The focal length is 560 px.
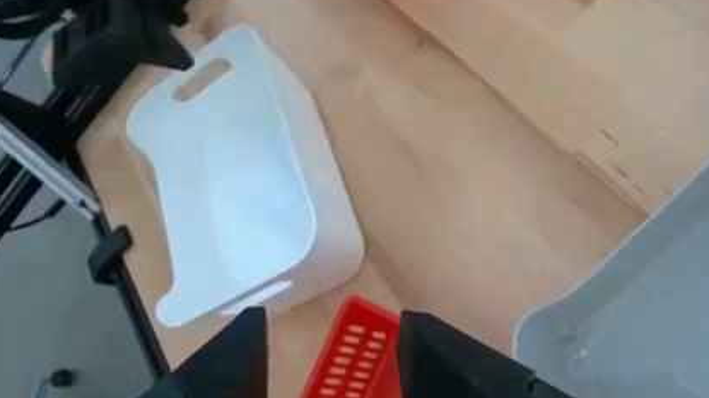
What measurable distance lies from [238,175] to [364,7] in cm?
17.1

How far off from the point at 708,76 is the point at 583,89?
0.200ft

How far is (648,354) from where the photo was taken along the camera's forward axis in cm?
29.9

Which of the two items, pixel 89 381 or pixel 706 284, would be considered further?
pixel 89 381

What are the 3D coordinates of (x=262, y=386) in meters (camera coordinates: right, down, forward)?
(-0.015, 0.030, 0.085)

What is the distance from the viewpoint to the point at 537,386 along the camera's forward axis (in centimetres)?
7.4

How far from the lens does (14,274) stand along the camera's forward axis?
6.706 feet

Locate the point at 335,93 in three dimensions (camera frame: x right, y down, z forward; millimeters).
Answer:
(-16, -84, 449)

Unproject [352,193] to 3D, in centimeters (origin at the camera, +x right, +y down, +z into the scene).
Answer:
(-0.3, -0.3, 41.4)

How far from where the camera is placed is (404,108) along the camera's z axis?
1.356 ft

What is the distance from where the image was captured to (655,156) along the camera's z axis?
0.327 m

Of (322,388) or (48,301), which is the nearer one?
(322,388)

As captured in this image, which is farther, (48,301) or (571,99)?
(48,301)

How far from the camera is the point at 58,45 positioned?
0.283 metres

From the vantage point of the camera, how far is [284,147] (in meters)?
0.454

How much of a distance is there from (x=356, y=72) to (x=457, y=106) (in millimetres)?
93

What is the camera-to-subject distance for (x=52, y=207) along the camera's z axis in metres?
0.624

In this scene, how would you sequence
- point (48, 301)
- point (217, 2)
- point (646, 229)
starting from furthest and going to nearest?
1. point (48, 301)
2. point (217, 2)
3. point (646, 229)

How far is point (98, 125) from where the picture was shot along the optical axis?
60.3 centimetres

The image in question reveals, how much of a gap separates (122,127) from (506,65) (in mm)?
401

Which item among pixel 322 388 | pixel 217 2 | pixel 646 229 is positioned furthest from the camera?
pixel 217 2

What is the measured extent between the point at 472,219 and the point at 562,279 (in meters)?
0.065

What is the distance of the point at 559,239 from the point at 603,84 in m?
0.098
